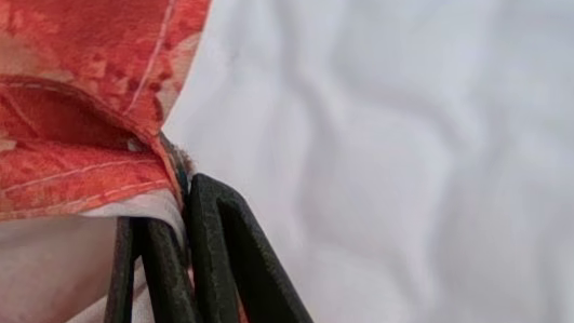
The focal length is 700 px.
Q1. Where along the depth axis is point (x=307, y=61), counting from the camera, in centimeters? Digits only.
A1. 31.4

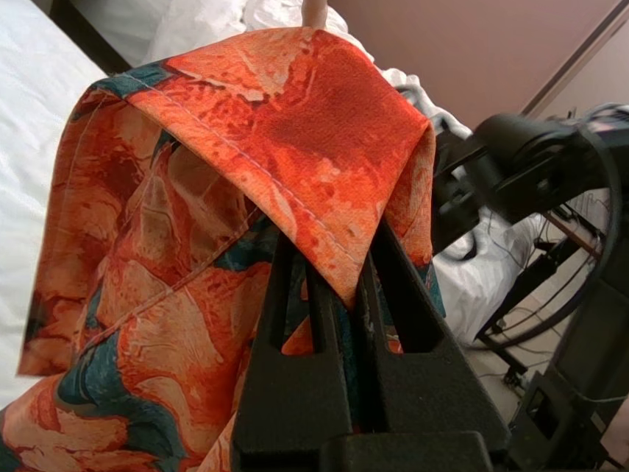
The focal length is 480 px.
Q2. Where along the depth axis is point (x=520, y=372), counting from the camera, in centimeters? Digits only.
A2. 194.5

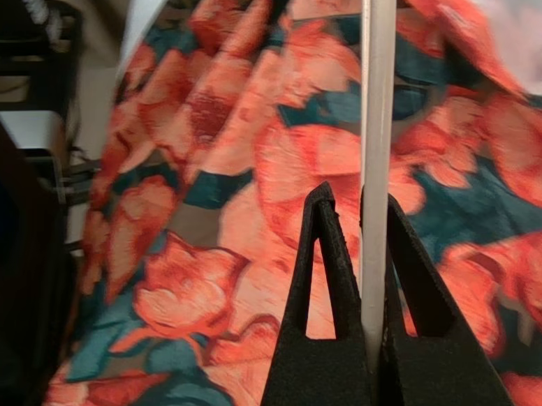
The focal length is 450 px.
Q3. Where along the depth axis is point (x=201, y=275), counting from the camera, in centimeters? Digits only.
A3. 30.9

